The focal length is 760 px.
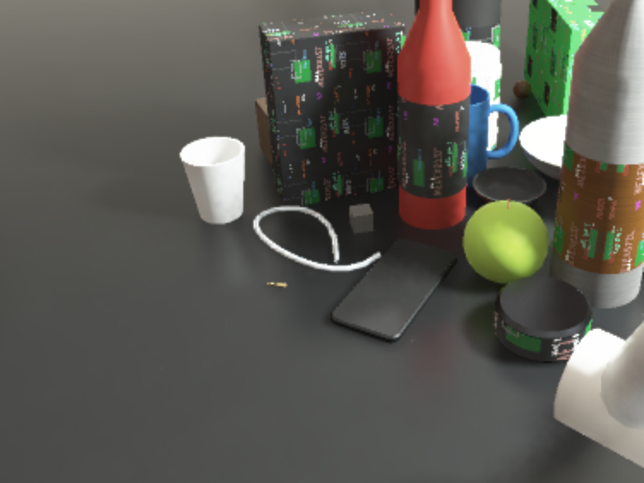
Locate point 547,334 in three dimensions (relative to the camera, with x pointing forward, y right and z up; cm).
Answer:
(63.0, 19.0, -7.8)

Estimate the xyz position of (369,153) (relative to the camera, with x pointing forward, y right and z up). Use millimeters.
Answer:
(872, 55, 103)

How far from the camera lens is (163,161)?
3.280 ft

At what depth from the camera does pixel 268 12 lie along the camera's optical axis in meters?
1.51

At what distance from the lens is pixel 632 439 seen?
0.43 metres

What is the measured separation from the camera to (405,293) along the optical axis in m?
0.73

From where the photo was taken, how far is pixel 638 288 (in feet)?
2.33

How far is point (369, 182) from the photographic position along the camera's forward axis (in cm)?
89.4

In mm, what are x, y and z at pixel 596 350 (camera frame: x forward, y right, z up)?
(453, 167, -66)

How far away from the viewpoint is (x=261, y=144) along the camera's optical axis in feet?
3.30

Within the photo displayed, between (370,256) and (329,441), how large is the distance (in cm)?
24.4

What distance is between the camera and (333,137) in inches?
33.46

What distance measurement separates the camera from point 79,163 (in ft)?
3.31
